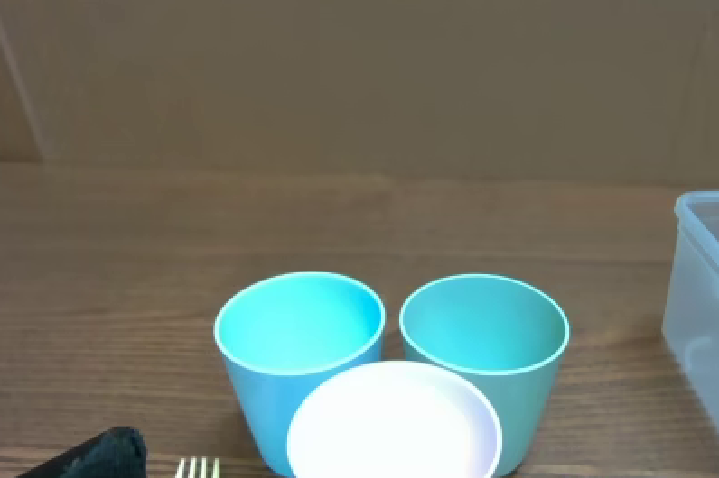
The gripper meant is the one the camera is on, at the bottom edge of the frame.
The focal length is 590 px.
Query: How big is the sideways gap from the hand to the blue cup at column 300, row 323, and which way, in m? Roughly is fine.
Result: left 0.07
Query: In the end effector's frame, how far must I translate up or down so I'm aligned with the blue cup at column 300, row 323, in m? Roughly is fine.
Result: down 0.10
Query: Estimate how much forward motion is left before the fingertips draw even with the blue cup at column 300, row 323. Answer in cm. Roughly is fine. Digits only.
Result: 18
